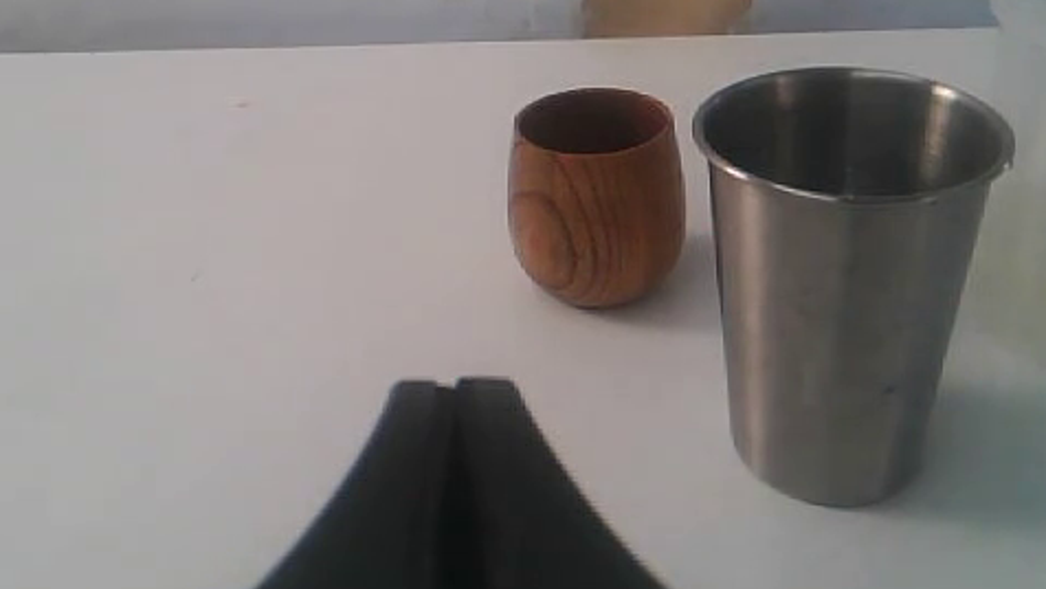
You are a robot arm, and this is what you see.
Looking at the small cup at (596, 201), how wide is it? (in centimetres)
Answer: Around 6.7 centimetres across.
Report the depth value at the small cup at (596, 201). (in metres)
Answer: Close to 0.402 metres.
